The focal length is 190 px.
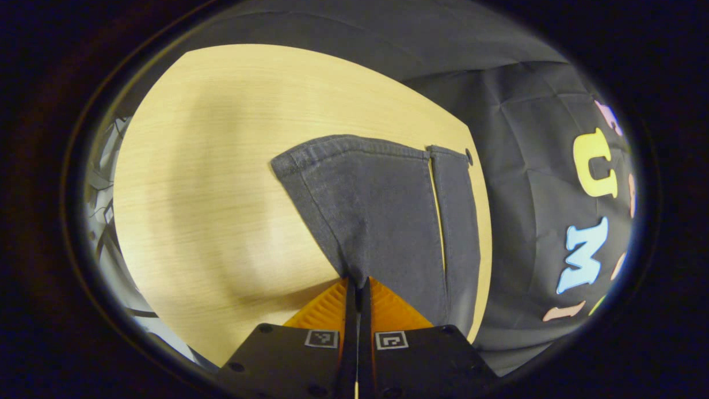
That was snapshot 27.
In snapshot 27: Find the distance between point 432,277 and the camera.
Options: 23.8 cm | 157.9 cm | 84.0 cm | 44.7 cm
23.8 cm
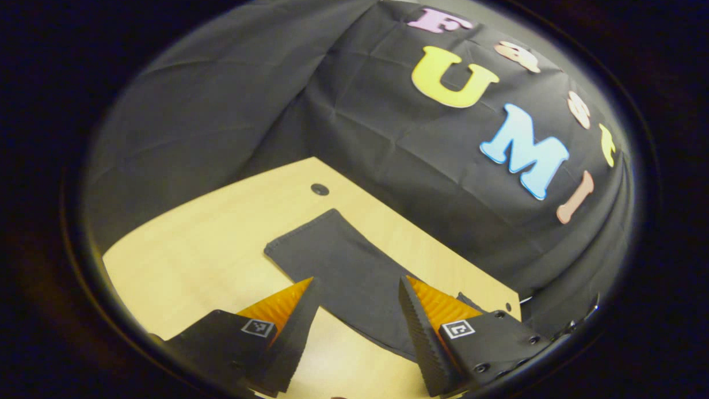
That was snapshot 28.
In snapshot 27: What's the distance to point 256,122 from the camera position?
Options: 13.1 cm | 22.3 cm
13.1 cm
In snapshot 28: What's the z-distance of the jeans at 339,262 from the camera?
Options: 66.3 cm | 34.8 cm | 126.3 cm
34.8 cm
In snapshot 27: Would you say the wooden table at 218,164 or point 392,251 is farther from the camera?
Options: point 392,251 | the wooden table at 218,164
point 392,251
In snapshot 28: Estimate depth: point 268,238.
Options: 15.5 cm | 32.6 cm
32.6 cm
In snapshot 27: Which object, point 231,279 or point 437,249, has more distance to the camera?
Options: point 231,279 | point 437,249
point 437,249
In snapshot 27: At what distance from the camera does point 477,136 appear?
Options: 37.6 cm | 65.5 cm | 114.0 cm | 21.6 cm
65.5 cm
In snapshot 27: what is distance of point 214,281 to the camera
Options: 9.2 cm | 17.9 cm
9.2 cm
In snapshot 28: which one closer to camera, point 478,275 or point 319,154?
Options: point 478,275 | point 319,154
point 478,275
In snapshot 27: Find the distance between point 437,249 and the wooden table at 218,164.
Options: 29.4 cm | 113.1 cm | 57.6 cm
29.4 cm
